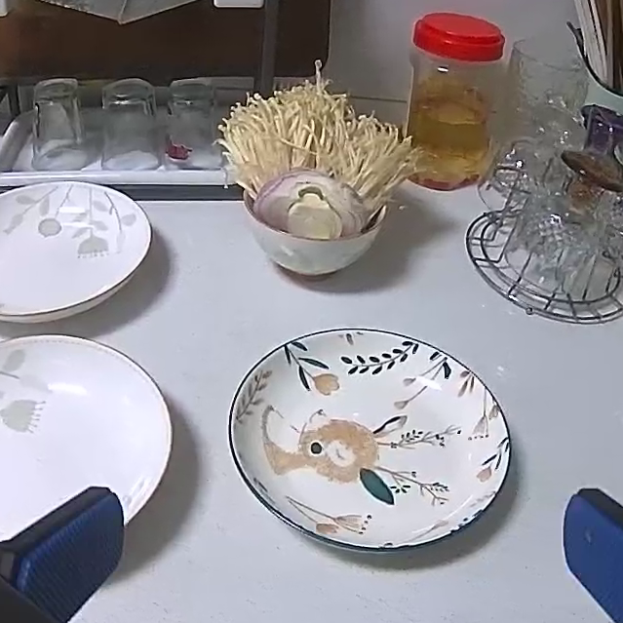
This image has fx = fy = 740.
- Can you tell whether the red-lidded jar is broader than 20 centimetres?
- no
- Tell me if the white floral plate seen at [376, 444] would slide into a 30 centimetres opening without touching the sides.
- yes
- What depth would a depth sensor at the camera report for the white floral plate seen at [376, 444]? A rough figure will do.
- 49 centimetres
